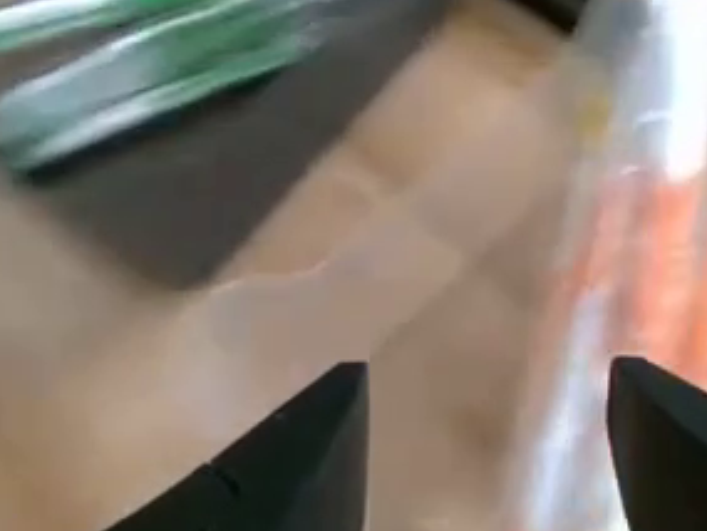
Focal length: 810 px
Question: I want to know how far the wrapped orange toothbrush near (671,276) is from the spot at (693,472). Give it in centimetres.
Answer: around 10.6 cm

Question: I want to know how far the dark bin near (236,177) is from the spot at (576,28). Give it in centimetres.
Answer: around 14.1 cm

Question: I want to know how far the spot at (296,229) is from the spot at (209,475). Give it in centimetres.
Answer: around 22.1 cm

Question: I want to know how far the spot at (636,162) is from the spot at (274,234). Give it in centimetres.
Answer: around 14.1 cm

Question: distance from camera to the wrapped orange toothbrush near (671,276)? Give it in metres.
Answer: around 0.174 m

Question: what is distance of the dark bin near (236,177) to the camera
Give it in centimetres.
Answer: around 30.5 cm

